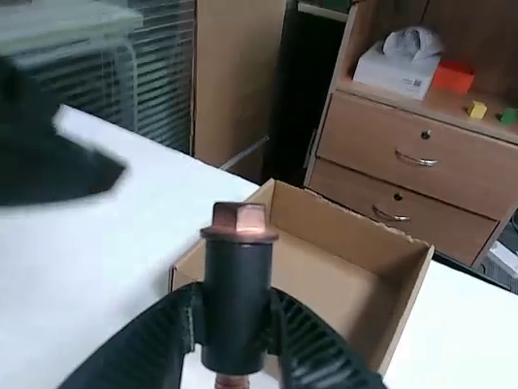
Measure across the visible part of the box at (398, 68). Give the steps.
Real size: about 18.9 cm
Edge pixels: (361, 58), (432, 78)
Size in pixels = sqrt((432 - 361)^2 + (78 - 58)^2) = 74 px
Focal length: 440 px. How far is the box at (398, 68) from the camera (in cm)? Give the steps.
Depth = focal length * real size / size in pixels = 440 * 18.9 / 74 = 112.4 cm
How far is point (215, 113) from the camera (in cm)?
131.1
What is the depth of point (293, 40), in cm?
162.1
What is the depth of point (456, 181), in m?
1.140
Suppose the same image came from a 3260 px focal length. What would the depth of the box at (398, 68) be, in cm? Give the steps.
Depth = focal length * real size / size in pixels = 3260 * 18.9 / 74 = 832.6 cm
